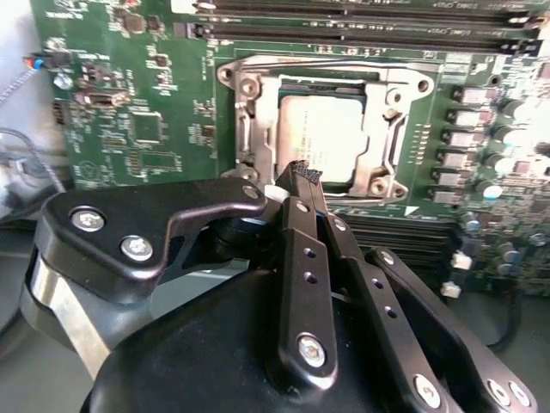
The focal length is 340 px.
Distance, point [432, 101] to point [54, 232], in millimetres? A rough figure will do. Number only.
163
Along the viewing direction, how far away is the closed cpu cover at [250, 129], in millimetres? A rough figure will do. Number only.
173
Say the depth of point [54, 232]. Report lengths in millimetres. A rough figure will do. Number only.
67
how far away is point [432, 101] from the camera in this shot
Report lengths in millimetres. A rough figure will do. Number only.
163
